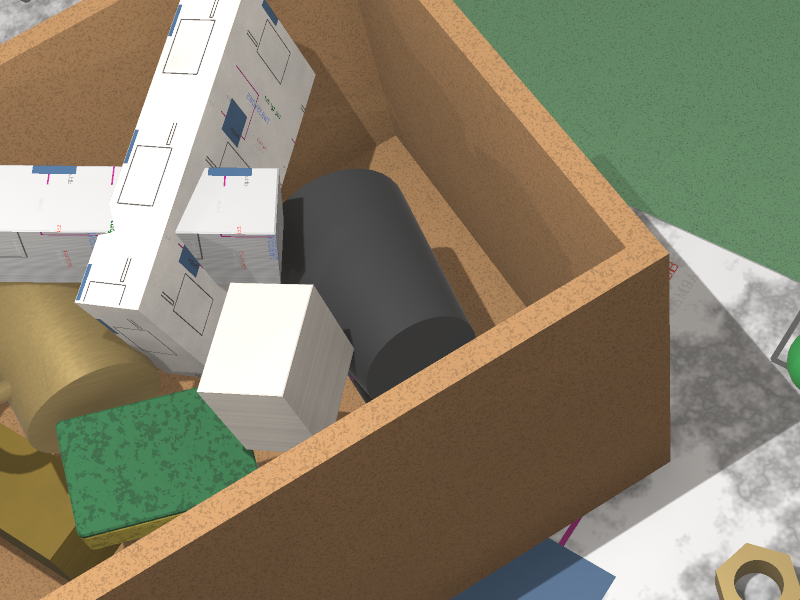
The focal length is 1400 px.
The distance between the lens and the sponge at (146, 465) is 26.6 inches.
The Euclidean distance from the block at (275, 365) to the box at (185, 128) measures 5.2 inches.
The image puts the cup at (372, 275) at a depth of 26.9 inches.
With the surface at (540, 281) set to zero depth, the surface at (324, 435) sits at -7.7 inches.
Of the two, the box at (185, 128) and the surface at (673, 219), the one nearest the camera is the box at (185, 128).
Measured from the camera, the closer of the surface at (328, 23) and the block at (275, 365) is the block at (275, 365).
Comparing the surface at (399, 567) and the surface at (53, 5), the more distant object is the surface at (53, 5).
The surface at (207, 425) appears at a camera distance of 26.9 inches.
